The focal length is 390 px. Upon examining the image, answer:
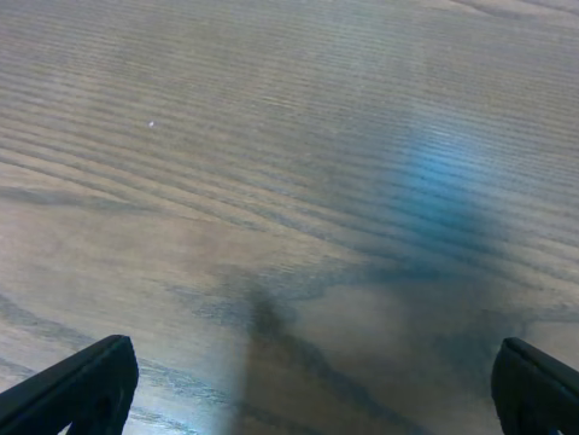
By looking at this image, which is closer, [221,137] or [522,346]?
[522,346]

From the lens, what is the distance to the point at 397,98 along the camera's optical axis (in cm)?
21.9

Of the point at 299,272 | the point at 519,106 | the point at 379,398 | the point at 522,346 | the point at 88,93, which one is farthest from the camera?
the point at 88,93

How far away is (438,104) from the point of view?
216mm

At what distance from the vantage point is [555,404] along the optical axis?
70mm

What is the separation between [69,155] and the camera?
0.216 meters

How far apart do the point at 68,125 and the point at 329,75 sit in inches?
5.94

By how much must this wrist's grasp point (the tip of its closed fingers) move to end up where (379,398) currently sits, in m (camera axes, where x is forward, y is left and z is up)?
(0.062, -0.032, -0.040)

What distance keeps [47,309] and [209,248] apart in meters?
0.077

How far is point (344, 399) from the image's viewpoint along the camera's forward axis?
0.518 ft

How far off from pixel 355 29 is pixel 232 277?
17.2cm

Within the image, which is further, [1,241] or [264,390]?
[1,241]

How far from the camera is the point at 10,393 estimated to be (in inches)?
2.66

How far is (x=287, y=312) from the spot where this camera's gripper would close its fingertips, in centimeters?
8.0

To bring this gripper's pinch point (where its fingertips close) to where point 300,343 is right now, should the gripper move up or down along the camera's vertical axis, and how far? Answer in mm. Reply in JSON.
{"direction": "down", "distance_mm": 20}

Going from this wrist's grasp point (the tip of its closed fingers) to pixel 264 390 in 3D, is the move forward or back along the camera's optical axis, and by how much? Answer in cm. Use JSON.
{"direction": "forward", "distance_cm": 6.6}

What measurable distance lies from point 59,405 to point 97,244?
0.133 metres

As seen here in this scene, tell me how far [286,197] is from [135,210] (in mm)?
76

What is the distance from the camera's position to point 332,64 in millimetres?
233

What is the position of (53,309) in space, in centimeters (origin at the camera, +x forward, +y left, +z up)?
(18.2, 10.6, -4.2)

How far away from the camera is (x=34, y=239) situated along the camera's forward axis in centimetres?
19.7

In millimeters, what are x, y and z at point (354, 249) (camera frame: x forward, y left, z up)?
(184, -31, -15)

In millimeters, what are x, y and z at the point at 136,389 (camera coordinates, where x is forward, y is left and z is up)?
(165, 63, -71)

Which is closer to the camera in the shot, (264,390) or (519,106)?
(264,390)

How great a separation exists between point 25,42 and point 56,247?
0.484 ft

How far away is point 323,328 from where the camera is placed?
17.0 centimetres

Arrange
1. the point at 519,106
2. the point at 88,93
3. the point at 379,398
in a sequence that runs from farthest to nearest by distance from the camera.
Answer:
the point at 88,93, the point at 519,106, the point at 379,398
